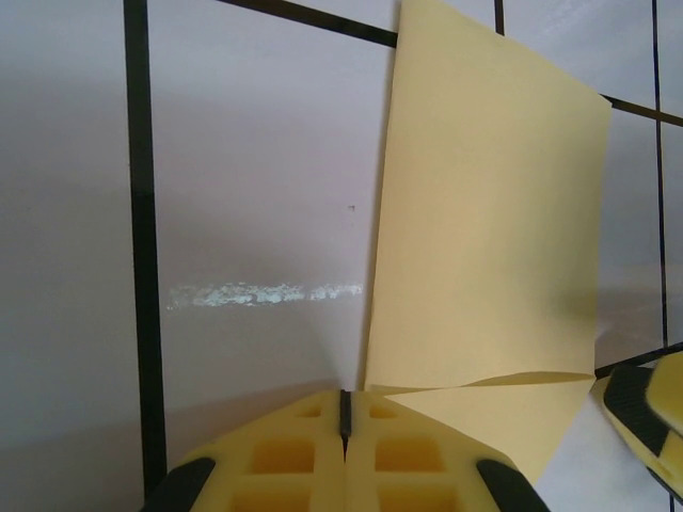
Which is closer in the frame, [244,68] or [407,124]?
[244,68]

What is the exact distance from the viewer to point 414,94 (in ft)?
0.356

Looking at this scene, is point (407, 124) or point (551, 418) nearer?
point (407, 124)

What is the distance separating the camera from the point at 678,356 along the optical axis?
0.100m

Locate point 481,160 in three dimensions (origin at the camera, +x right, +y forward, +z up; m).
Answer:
(0.041, 0.121, 0.028)

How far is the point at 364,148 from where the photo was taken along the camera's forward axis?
101 mm

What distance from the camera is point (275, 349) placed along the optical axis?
0.291 feet

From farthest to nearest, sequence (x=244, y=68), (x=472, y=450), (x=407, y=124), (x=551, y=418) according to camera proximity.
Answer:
(x=551, y=418)
(x=407, y=124)
(x=244, y=68)
(x=472, y=450)

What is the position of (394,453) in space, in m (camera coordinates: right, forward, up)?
(0.009, 0.070, -0.033)

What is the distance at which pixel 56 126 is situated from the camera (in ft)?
0.228

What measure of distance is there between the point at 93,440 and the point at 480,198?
10.8 cm

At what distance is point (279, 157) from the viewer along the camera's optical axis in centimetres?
9.0

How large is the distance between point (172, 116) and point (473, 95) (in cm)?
8.3

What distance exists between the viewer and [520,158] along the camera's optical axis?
13.0 cm

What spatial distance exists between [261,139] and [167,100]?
0.063 feet

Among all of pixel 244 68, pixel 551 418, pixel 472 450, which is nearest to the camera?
pixel 472 450

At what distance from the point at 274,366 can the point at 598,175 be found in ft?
0.445

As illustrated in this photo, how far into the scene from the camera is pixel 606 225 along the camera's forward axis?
0.507 ft

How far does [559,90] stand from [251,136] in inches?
4.40

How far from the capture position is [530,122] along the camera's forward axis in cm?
13.3

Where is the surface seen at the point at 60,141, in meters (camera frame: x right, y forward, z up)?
(-0.047, 0.070, 0.020)
